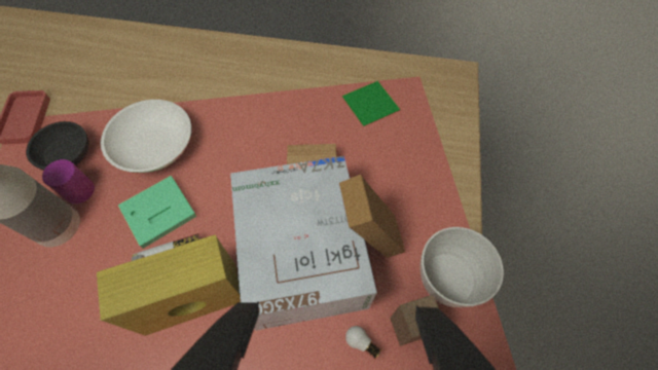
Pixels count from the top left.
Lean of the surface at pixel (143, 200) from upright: 90°
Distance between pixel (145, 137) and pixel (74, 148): 7.9 cm
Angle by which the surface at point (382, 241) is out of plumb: 0°
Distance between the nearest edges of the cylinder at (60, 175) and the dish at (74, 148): 0.8 cm
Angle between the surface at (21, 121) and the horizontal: 0°
